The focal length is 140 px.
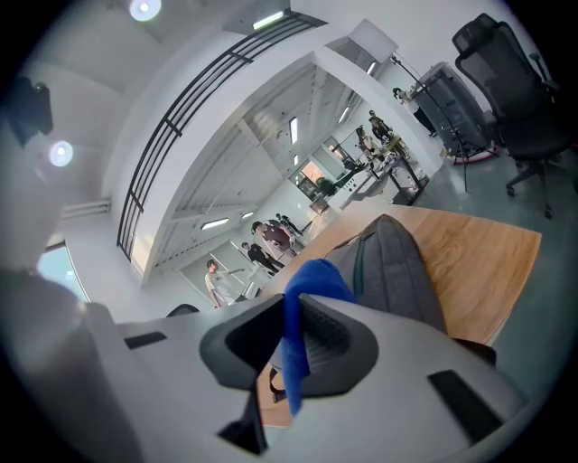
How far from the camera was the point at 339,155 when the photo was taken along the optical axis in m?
5.021

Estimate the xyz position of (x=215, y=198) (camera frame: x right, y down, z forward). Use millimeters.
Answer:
(-1931, -756, 3216)

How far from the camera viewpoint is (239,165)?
2960 mm

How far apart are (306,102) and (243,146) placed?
1.998 m

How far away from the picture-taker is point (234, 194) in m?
4.026

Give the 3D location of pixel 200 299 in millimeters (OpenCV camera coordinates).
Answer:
(-2566, 2063, 3238)

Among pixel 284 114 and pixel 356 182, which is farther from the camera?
pixel 356 182

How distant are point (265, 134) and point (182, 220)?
2.552 meters

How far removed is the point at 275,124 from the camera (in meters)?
2.650

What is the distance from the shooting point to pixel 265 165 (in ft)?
13.601

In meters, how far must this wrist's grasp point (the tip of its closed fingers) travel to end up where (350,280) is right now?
0.132

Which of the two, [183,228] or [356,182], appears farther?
[356,182]

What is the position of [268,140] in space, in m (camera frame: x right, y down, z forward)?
(-0.544, -2.182, 3.055)

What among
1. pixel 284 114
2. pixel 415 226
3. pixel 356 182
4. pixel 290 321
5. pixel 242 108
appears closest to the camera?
pixel 290 321

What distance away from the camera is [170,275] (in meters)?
2.989

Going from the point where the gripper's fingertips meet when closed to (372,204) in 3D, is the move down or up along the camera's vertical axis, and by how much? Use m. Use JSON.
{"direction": "up", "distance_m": 0.178}

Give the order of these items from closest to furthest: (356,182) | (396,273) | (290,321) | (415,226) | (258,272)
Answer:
(290,321) < (396,273) < (415,226) < (356,182) < (258,272)

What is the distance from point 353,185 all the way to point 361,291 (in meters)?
4.276

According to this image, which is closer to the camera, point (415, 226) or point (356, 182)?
point (415, 226)

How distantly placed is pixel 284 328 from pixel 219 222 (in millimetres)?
4005

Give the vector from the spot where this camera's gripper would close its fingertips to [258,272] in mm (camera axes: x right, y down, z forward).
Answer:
(-1130, 1554, 4589)

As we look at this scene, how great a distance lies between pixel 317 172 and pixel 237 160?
3.453 metres

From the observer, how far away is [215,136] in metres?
1.425

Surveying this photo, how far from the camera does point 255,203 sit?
17.764 feet

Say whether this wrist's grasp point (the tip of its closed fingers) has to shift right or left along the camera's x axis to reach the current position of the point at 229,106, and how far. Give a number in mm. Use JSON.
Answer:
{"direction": "left", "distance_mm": 756}

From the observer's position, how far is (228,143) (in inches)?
81.60

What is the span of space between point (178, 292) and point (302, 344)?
4436 mm
